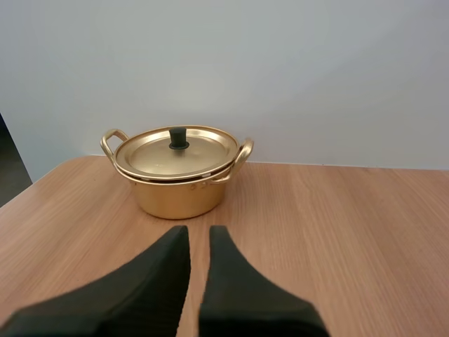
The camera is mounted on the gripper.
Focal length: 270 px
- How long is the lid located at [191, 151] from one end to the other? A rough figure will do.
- approximately 16 cm
